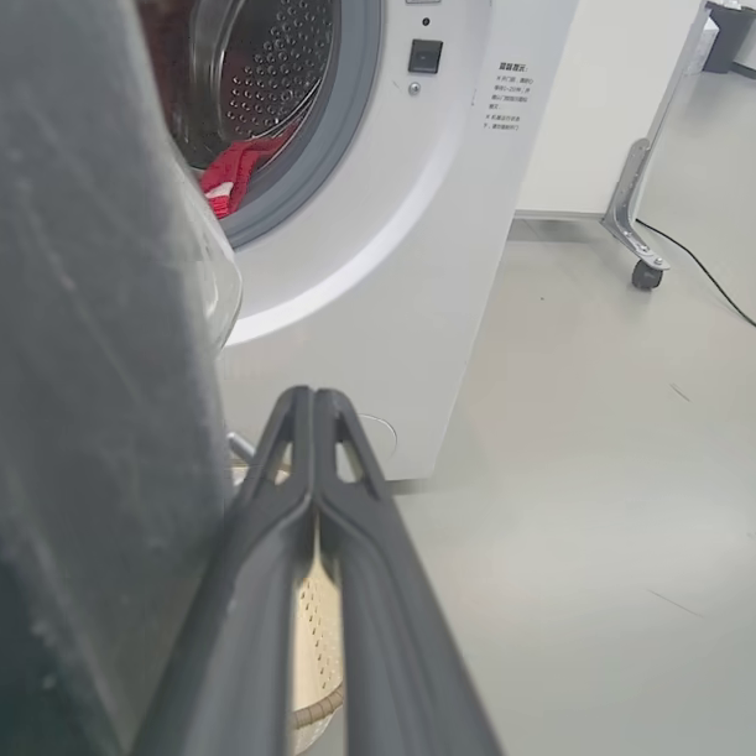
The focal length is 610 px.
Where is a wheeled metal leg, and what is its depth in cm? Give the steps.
Location: (652, 265)
Endpoints: (624, 167), (642, 290)
Size in pixels = √((642 - 624)² + (290 - 167)²) = 124 px
True size ≈ 23.6 cm
Depth = focal length × true size / size in pixels = 610 × 23.6 / 124 = 116.1 cm
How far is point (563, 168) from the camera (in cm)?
110.2
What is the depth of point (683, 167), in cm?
165.9
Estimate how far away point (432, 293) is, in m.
0.495
